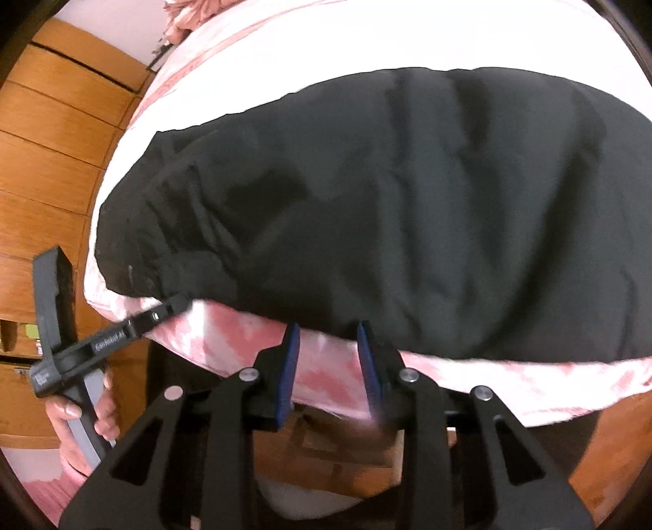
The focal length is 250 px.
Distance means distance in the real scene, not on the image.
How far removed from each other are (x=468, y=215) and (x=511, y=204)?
2.6 centimetres

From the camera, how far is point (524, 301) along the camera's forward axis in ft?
0.317

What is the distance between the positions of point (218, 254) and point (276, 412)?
0.515 ft

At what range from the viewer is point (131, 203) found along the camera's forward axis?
0.938ft

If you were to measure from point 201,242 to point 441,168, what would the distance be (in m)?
0.194

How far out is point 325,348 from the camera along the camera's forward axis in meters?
0.178

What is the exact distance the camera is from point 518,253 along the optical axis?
3.83 inches

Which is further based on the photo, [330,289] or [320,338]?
[320,338]

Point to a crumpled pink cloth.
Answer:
[191,16]

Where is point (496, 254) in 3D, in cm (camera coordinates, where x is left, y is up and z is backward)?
(-8.5, 0.7, -10.3)

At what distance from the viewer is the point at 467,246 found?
111mm

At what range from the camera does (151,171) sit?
0.273m

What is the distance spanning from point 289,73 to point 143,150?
0.449 meters

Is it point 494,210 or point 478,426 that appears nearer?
point 478,426

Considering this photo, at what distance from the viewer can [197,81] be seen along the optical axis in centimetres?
39.4

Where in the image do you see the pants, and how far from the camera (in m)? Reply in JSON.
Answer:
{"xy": [407, 212], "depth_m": 0.128}

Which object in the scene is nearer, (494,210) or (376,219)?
(494,210)

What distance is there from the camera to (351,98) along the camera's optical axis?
0.491 ft

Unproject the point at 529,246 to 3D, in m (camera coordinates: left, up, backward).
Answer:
(-0.102, 0.011, -0.094)
